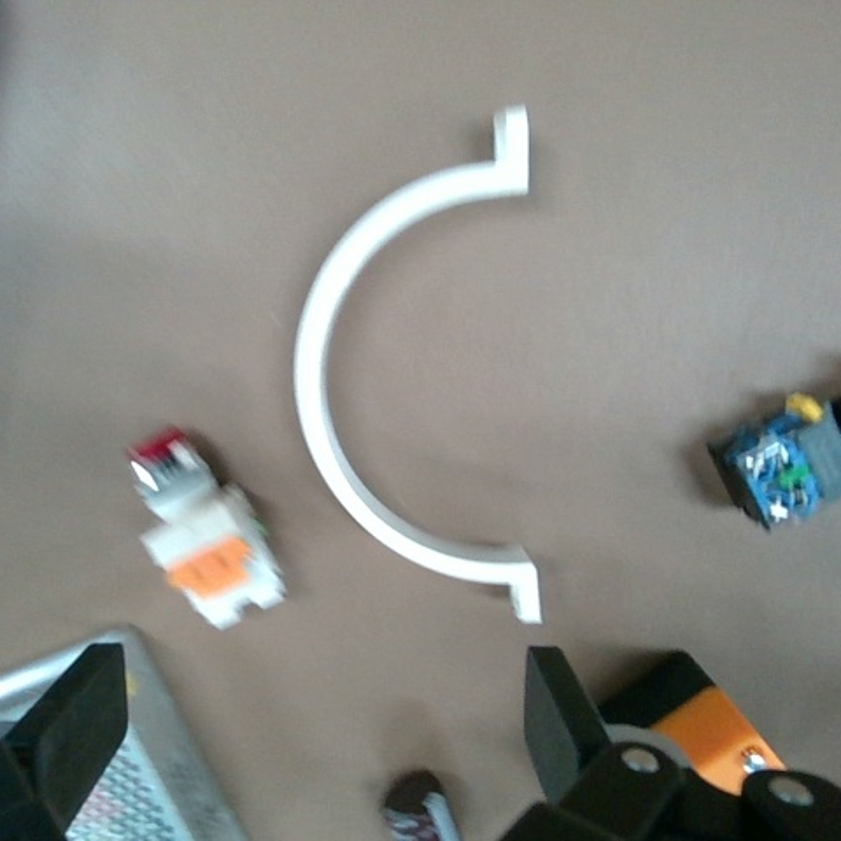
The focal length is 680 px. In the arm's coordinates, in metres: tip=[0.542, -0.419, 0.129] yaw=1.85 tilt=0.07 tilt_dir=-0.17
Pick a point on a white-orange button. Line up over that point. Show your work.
White-orange button: at (202, 535)
Going straight down, the gripper lands at: (354, 523)
Error right in the image ≈ -0.059 m
Error up in the image ≈ 0.004 m
Image right, in the arm's axes = (cos(yaw), sin(yaw)) = (cos(1.85), sin(1.85)) = (-0.276, 0.961)
Image up, in the arm's axes = (-sin(yaw), cos(yaw)) = (-0.961, -0.276)
Move = error right × image right + error up × image up = -0.059 × (-0.276, 0.961) + 0.004 × (-0.961, -0.276) = (0.012, -0.058) m
New position = tip + move = (0.542, -0.419) + (0.012, -0.058) = (0.554, -0.477) m
Distance to move = √(0.012² + (-0.058)²) = 0.059 m
Lined up before moving (within 0.02 m)? 0.059 ≥ 0.02, so no
